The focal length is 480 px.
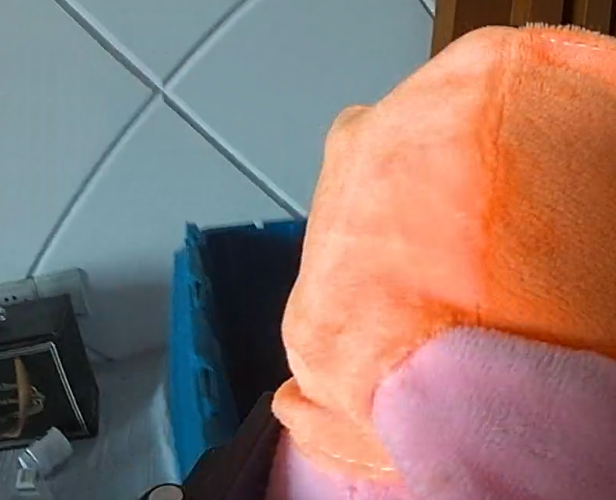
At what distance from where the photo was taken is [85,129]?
0.56m

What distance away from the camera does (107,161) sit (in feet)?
1.95

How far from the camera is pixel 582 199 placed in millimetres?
62

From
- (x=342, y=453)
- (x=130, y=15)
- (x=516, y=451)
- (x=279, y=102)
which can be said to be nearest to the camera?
(x=516, y=451)

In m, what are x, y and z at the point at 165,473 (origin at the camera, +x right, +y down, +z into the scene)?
(-0.186, 0.259, 0.517)

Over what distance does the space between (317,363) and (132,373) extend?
697 millimetres

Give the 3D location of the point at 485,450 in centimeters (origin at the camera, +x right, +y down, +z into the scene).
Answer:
(2.3, 2.8, 5.8)

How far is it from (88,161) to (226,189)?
0.20 metres

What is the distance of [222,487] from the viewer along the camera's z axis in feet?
0.26

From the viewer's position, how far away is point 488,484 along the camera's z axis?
57 millimetres

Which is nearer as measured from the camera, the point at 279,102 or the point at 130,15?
the point at 130,15

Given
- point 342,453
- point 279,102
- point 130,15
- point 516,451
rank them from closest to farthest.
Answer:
point 516,451
point 342,453
point 130,15
point 279,102

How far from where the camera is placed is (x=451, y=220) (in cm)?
6.9

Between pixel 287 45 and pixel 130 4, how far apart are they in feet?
0.76

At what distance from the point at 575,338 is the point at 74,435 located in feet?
2.16

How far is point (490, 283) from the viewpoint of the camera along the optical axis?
0.07 metres

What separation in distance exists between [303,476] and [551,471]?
0.04 m

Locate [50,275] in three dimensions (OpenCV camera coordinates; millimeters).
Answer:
(-371, 30, 609)

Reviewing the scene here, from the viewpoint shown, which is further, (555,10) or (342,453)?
(555,10)

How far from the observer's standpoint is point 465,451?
0.195 feet

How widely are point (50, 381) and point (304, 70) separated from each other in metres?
0.54

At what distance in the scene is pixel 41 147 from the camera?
54.4cm

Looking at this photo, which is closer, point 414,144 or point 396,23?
point 414,144
